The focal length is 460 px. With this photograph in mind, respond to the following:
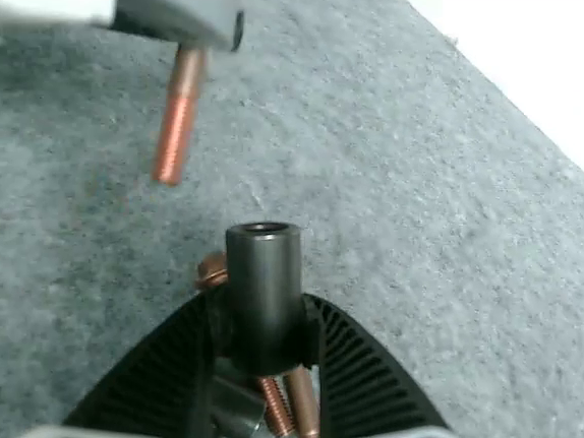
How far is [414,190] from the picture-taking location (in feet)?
0.928

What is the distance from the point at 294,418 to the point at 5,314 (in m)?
0.107

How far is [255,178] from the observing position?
234mm

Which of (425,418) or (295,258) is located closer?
(425,418)

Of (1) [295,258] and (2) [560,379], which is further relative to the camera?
(2) [560,379]

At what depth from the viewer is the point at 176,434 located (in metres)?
0.078

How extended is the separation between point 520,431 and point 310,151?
174 millimetres

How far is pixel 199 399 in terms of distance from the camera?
89mm

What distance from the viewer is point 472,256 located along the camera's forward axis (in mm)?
270

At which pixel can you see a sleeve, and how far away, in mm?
[261, 285], 112 mm

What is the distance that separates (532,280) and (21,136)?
0.932 ft

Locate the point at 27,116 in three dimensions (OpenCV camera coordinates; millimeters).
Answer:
(-116, -45, 201)

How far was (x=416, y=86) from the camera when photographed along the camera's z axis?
14.08 inches

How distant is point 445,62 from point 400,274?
248 millimetres

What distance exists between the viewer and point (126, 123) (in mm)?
220

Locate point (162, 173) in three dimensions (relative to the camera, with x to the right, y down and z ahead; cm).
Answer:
(-3.8, -1.3, 13.4)

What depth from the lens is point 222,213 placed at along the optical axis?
0.214 m

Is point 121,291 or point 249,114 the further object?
point 249,114
